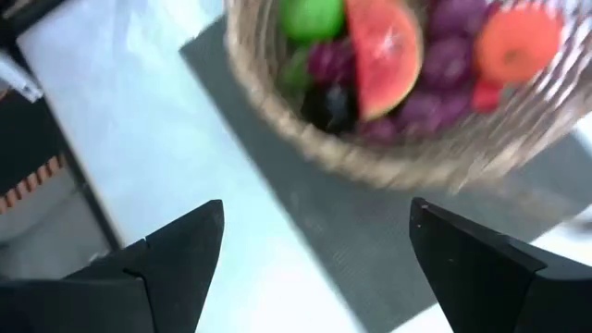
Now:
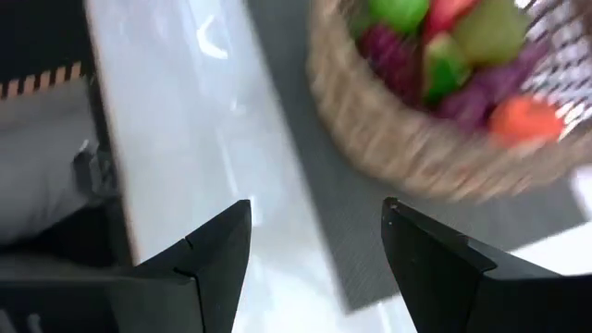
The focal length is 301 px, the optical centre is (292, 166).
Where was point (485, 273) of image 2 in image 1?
on the gripper
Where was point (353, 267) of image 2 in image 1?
[362, 294]
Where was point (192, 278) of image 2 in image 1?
on the gripper
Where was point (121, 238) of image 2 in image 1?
hidden
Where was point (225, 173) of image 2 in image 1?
hidden
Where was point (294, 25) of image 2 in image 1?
hidden
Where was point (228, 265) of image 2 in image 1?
on the gripper
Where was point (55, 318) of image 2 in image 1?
on the gripper
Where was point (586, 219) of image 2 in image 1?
out of view
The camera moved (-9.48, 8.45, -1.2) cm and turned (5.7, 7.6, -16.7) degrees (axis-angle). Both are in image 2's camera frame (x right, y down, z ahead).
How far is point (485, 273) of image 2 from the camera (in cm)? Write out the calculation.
In image 1: it moves with the camera, so can't triangulate
Depth by eye: about 5.8 cm
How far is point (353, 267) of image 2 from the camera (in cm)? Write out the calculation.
In image 1: (362, 294)
Lens distortion: small
Corrected for the turn = (362, 294) rotated by (-5.7, -7.6, 16.7) degrees = (279, 338)
Shift in x = 279 - 353 = -74 px
Pixels from centre = 279 - 292 = -13 px
Depth = (focal length * move right - pixels from centre * move ahead) / shift = (301 * (-9.48) - (-13) * (-1.2)) / (-74) = (-2853.48 - 15.6) / (-74) = -2869.08 / (-74) = 38.8 cm
